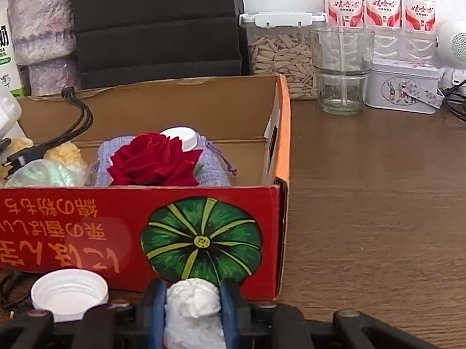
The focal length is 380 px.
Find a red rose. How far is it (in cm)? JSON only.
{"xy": [154, 159], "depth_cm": 21.4}
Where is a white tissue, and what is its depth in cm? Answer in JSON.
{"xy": [193, 332], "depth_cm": 12.3}
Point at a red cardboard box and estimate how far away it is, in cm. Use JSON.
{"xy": [125, 233], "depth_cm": 18.5}
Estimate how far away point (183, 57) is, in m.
0.515
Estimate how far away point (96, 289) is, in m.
0.192
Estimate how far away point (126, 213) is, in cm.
17.7
